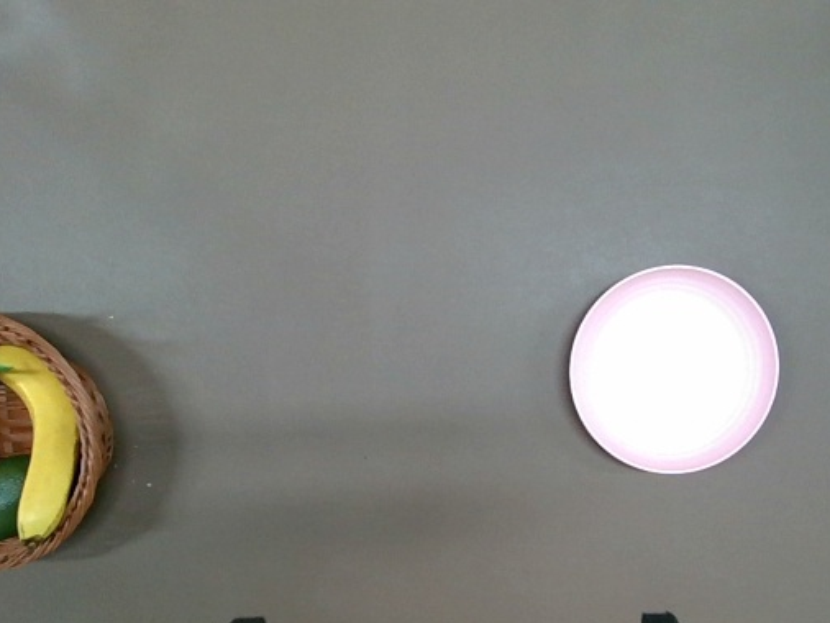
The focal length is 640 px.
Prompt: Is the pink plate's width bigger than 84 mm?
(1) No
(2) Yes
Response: (2) Yes

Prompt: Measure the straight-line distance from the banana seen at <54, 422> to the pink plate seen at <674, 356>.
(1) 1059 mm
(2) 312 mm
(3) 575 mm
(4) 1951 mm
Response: (3) 575 mm

